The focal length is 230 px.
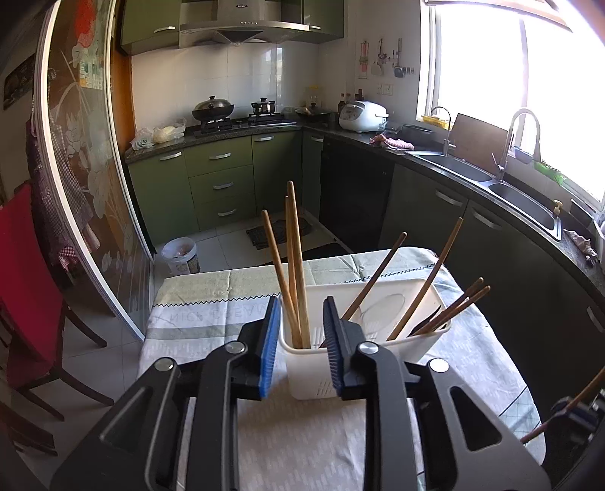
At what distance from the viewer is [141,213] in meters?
1.355

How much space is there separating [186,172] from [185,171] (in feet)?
0.054

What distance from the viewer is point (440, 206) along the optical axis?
2.691 ft

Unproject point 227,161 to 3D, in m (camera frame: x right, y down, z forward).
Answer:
(-0.506, -0.599, 1.486)

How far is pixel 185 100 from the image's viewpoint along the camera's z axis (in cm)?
148.3

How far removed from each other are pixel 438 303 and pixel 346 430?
0.189 meters

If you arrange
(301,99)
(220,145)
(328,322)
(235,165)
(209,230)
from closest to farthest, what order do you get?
1. (328,322)
2. (220,145)
3. (235,165)
4. (209,230)
5. (301,99)

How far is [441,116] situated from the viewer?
1170mm

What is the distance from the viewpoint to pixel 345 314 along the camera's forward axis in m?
0.204

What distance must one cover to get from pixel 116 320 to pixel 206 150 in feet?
4.162

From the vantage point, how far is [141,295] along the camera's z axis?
105.7 centimetres

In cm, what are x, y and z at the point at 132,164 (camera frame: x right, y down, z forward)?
(-108.4, -53.4, 114.3)

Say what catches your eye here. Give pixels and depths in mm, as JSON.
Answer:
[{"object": "holder", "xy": [303, 374], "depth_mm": 181}]

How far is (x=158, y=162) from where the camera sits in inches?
48.72

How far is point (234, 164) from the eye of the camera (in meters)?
1.525

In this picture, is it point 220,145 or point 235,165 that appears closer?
point 220,145

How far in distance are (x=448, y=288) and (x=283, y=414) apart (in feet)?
1.250

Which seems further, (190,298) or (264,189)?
(264,189)
